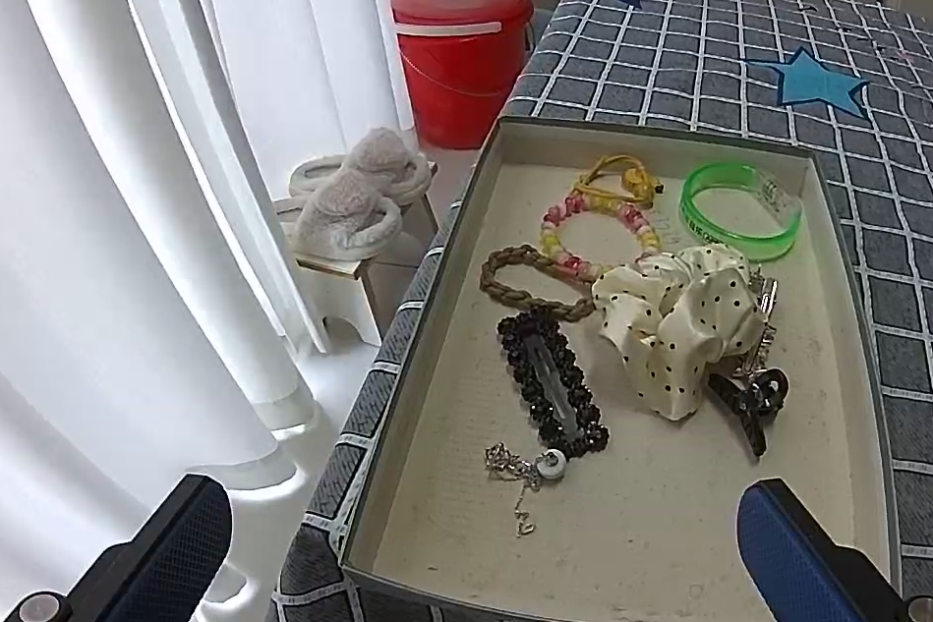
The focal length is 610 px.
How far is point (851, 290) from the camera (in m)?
0.27
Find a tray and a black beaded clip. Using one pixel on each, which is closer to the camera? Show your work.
Tray: at (629, 545), depth ≈ 22.9 cm
Black beaded clip: at (548, 372), depth ≈ 28.0 cm
Depths: 22.9 < 28.0
Closer to the camera: tray
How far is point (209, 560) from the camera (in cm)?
9.4
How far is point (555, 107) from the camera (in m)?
0.45
